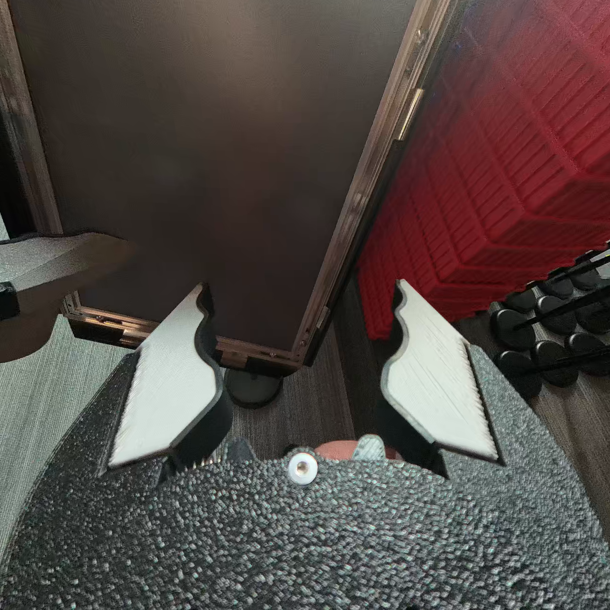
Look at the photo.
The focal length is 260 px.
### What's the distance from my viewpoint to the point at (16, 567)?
Roughly 42 mm

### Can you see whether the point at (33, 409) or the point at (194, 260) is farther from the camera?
The point at (33, 409)

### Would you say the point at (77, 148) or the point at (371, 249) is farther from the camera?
The point at (371, 249)

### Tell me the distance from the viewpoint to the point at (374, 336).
Roughly 1193 mm

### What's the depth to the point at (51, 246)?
Roughly 105 mm

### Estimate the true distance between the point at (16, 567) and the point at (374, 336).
Roughly 1214 mm

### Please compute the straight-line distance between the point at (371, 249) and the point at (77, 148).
Roughly 1142 mm

